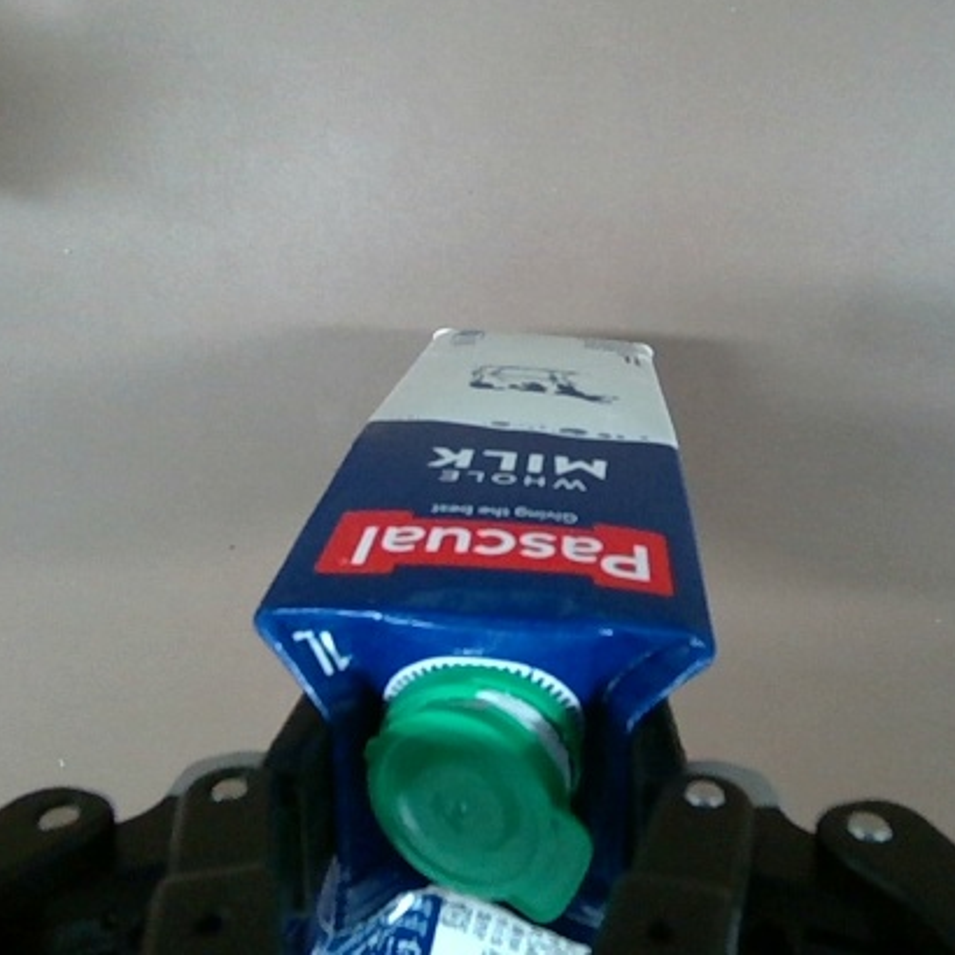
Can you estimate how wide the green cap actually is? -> Probably around 29 mm.
